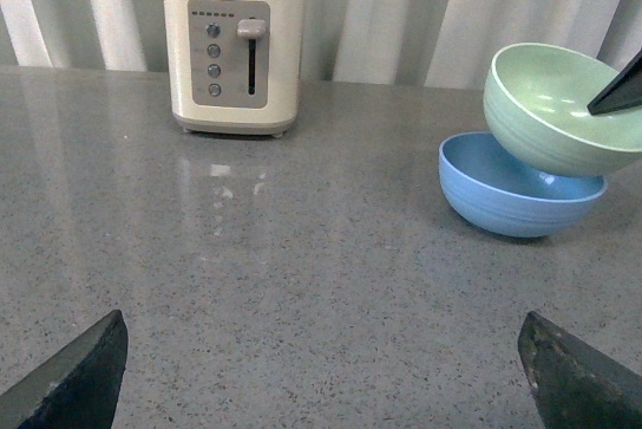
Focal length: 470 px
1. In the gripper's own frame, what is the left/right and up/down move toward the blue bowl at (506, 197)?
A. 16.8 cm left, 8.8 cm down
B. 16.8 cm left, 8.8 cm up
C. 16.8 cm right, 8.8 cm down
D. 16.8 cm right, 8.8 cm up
C
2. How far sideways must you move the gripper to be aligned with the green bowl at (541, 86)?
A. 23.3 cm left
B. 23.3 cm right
B
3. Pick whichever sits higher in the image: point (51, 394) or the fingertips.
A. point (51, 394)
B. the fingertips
B
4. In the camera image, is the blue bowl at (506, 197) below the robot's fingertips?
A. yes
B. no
B
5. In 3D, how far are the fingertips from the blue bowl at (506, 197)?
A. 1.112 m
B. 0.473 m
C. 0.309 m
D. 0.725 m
C
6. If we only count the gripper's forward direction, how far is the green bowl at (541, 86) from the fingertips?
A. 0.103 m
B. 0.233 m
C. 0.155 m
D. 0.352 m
D
